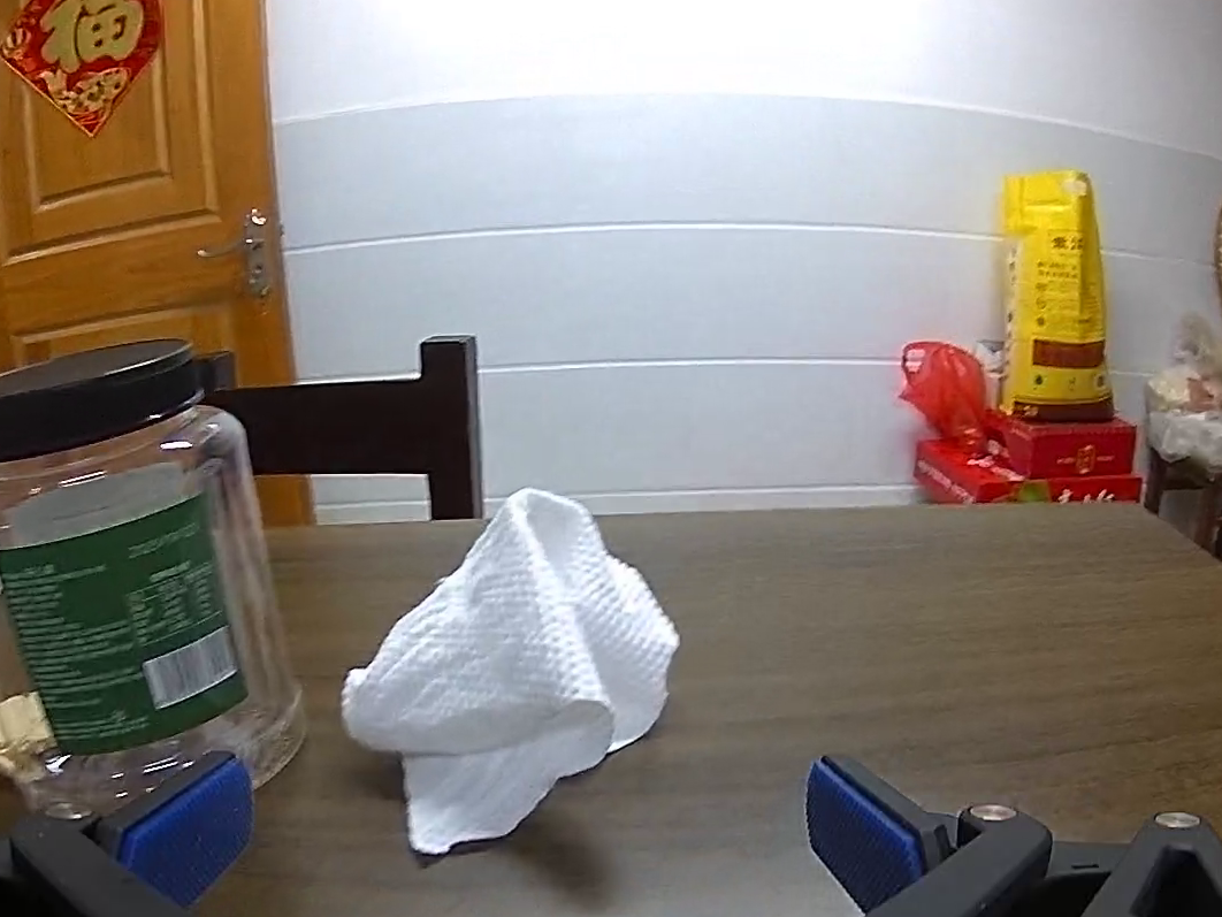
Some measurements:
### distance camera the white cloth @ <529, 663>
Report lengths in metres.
about 0.269 m

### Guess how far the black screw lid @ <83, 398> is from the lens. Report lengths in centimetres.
about 22.4 cm

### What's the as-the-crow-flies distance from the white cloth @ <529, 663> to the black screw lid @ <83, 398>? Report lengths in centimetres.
about 16.0 cm

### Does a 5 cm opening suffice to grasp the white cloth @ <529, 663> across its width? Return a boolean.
false

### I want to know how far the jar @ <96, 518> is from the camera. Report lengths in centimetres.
about 23.8 cm

